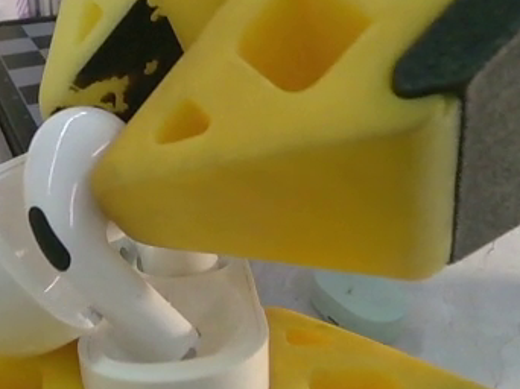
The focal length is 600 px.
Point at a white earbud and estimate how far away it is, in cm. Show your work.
Position in the image: (64, 216)
Endpoints: (55, 115), (143, 360)
Span in pixels = √((143 − 55)² + (360 − 115)²) = 260 px
Actual span ≈ 2.8 cm
Depth = focal length × actual span / span in pixels = 600 × 2.8 / 260 = 6.5 cm
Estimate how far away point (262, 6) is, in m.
0.057
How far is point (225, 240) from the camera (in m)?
0.065
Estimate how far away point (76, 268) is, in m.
0.061
